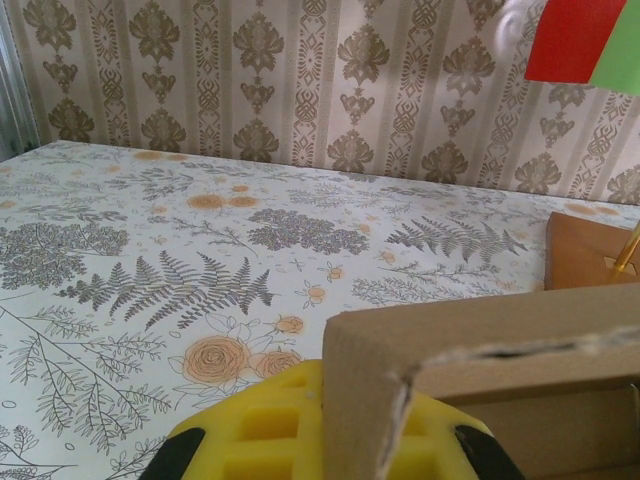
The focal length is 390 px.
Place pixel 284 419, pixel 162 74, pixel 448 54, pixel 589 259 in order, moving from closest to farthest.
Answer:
pixel 284 419, pixel 589 259, pixel 448 54, pixel 162 74

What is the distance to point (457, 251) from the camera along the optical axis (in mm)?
397

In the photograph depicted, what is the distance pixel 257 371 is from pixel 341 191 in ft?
1.028

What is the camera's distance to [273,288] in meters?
0.314

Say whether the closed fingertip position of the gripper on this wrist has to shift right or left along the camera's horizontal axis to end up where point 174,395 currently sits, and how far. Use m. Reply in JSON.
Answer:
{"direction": "left", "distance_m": 0.086}

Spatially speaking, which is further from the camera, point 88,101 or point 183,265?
point 88,101

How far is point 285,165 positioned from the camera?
594 mm

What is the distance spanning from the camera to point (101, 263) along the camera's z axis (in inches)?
12.59

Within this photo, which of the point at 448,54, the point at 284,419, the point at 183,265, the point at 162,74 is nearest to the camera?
the point at 284,419

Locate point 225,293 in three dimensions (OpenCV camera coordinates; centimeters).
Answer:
(-7.6, 4.1, 30.2)

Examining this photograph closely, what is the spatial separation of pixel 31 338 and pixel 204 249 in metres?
0.145

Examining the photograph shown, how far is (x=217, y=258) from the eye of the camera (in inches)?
13.49

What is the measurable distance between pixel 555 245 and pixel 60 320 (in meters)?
0.435

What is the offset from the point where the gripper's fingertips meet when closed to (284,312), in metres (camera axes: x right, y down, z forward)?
(-0.031, 0.019, 0.196)

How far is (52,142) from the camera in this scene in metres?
0.600

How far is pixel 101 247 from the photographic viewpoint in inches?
13.40

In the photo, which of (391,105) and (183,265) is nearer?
(183,265)

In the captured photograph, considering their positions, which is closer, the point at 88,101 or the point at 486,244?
the point at 486,244

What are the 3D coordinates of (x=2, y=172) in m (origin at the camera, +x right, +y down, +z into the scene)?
(-0.381, -0.081, 0.458)

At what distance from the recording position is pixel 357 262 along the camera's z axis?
0.361 m

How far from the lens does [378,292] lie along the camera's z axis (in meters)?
0.323

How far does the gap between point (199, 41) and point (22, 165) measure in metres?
0.275

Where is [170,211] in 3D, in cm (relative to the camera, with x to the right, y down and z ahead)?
(-16.2, -3.1, 41.3)

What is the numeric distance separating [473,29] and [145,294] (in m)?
0.494

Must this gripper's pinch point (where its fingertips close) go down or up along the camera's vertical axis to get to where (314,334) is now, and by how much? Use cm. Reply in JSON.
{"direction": "down", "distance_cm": 3.1}

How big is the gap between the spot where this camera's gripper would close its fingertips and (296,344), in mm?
173

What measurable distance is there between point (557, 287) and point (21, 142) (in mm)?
721
